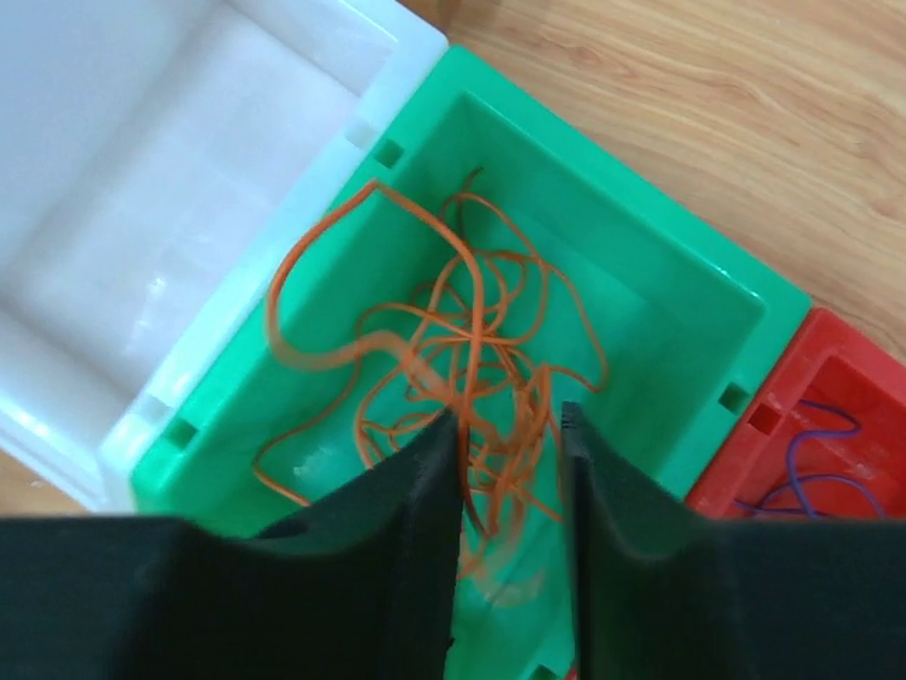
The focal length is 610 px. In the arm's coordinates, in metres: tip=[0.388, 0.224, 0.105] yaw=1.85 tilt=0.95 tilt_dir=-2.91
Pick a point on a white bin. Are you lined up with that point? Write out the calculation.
White bin: at (164, 123)
Going straight down, the gripper lands at: (514, 406)
Offset right in the picture: about -0.134 m
Offset up in the picture: about 0.108 m
Picture right, in the arm's axes = (cos(yaw), sin(yaw)) = (cos(1.85), sin(1.85)) = (-0.276, 0.961)
Picture up, in the arm's axes = (-sin(yaw), cos(yaw)) = (-0.961, -0.276)
Move = offset right * picture right + offset up * picture up = -0.134 * (-0.276, 0.961) + 0.108 * (-0.961, -0.276) = (-0.067, -0.159) m
Goal = tip + move = (0.388, 0.224) + (-0.067, -0.159) = (0.321, 0.065) m
Distance to move = sqrt((-0.067)^2 + (-0.159)^2) = 0.173 m
Lined up (within 0.02 m)? 0.173 >= 0.02, so no
